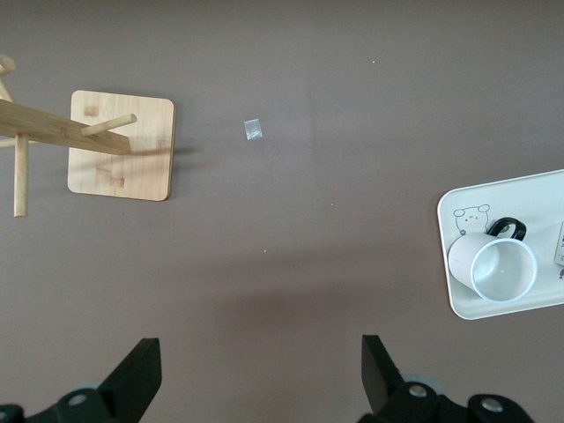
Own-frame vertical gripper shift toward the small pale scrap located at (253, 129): up
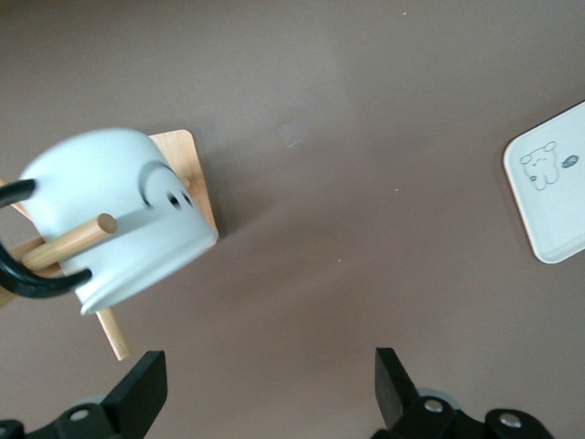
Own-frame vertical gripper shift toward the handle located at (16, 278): up
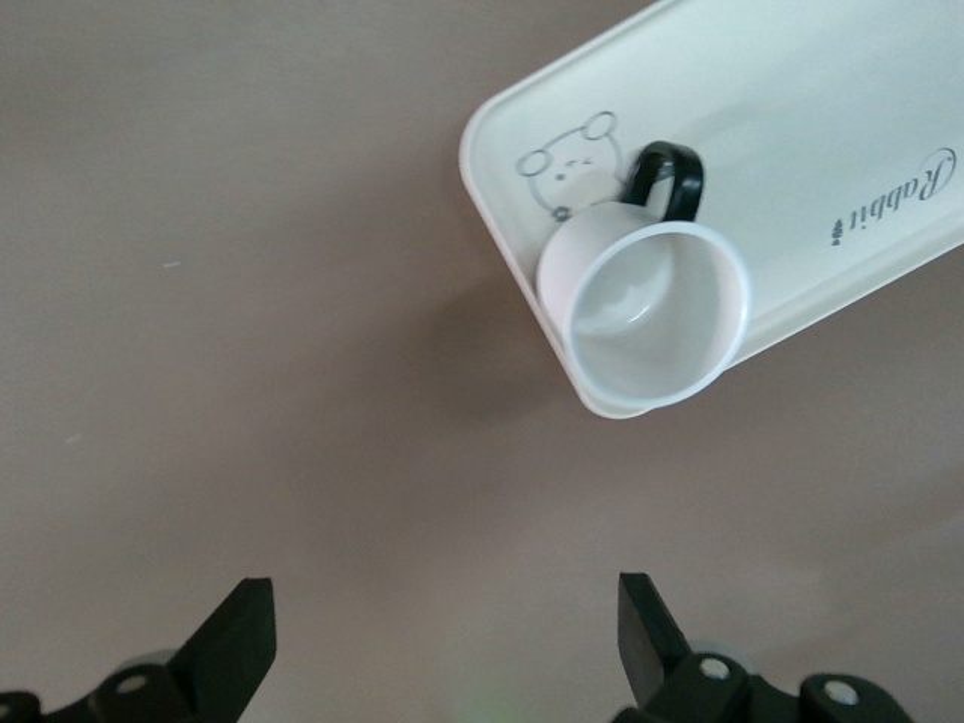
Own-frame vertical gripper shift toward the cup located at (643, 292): up
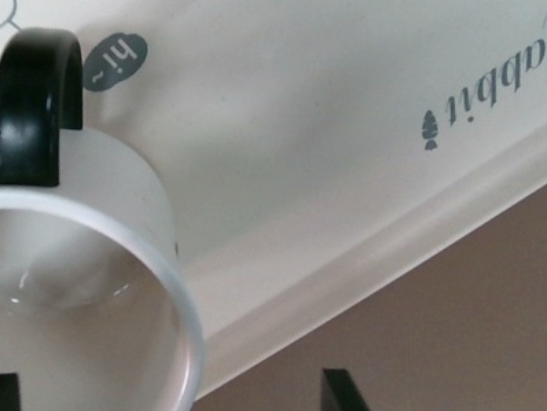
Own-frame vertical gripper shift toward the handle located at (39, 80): up
